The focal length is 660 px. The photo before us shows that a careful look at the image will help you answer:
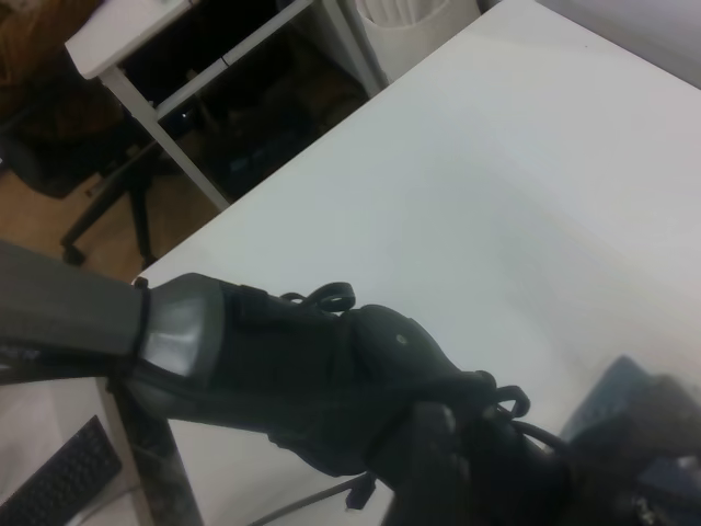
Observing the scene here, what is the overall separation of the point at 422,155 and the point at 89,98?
1325 millimetres

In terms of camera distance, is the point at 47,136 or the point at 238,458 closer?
the point at 238,458

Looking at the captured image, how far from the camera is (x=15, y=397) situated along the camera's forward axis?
1.283 meters

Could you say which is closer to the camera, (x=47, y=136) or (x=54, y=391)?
(x=54, y=391)

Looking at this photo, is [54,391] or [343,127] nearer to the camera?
[343,127]

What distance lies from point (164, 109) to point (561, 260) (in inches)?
51.87

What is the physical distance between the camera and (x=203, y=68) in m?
1.698

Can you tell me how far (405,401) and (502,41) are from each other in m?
0.612

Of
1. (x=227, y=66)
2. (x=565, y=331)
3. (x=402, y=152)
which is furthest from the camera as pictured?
(x=227, y=66)

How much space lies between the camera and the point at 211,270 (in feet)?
2.533

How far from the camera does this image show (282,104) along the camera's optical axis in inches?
81.57

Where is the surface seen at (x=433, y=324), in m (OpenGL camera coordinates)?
(0.080, -0.051, -0.605)

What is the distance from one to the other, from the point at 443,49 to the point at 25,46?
3.786 ft

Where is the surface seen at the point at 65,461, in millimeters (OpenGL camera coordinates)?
(-469, -324, -1129)

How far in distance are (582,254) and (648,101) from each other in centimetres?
18.1

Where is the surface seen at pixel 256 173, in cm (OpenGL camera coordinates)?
(-25.6, 27.9, -194.2)

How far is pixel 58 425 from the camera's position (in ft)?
3.921

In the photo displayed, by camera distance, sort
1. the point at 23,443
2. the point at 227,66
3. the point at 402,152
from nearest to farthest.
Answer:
the point at 402,152
the point at 23,443
the point at 227,66

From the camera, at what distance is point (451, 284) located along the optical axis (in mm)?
619

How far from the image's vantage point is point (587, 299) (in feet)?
1.816

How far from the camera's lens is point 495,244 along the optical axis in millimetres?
623

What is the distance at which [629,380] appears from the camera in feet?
1.647

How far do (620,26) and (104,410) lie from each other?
3.211 ft
